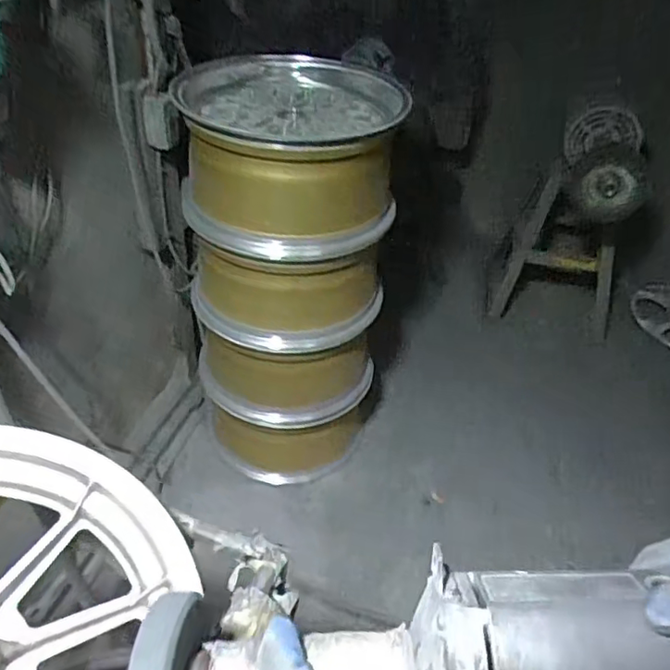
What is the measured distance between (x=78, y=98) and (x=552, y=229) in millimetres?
1632

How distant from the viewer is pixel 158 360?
1655 millimetres

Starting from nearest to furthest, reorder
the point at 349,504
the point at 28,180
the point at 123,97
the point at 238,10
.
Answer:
the point at 28,180 → the point at 123,97 → the point at 349,504 → the point at 238,10

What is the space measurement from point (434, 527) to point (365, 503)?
23.0cm

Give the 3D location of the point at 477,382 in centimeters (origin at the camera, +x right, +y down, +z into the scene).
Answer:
(50.7, 16.9, 207.3)

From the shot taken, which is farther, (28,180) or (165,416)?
(165,416)

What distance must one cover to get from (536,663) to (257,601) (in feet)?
0.922

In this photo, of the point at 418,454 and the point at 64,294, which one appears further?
the point at 418,454

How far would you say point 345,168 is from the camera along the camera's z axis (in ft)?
3.621

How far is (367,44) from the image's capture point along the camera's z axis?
6.222ft

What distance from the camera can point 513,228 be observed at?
2.055 metres

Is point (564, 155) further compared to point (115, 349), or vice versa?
point (564, 155)

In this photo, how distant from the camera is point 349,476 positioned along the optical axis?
170.9 centimetres

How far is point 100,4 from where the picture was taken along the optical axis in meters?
1.004

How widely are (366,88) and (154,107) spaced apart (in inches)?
18.44

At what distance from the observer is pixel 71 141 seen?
115.7 centimetres

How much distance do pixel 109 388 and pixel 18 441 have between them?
1007mm

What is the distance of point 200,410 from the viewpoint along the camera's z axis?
1760mm

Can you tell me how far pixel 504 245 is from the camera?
2128mm

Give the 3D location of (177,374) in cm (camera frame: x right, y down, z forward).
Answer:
(-46.7, 11.6, 173.0)

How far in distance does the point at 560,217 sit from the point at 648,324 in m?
0.669

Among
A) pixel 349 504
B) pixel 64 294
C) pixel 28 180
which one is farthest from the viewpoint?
pixel 349 504

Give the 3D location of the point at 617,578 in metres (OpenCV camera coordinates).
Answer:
(0.187, 0.161, 0.387)
